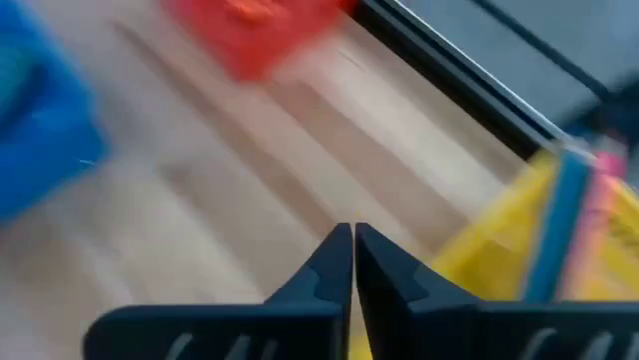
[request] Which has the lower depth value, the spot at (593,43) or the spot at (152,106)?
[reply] The spot at (152,106).
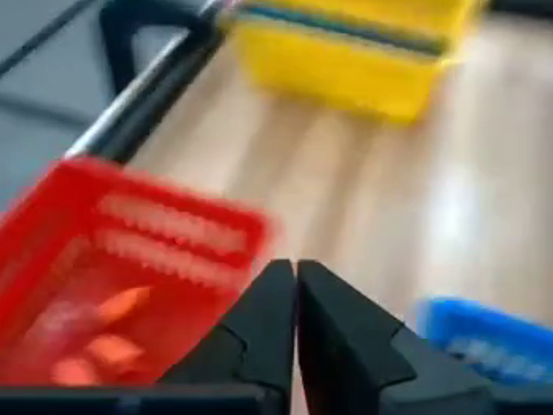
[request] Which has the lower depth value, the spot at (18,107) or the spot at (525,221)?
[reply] The spot at (525,221).
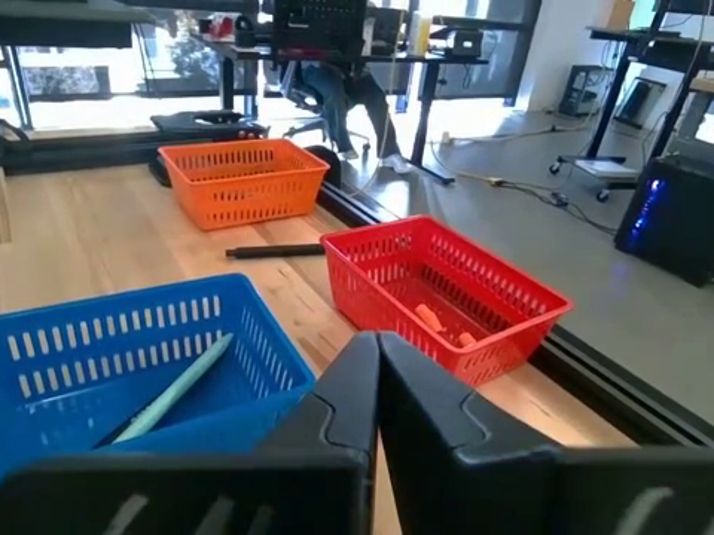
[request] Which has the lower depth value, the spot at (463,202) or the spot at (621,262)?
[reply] The spot at (621,262).
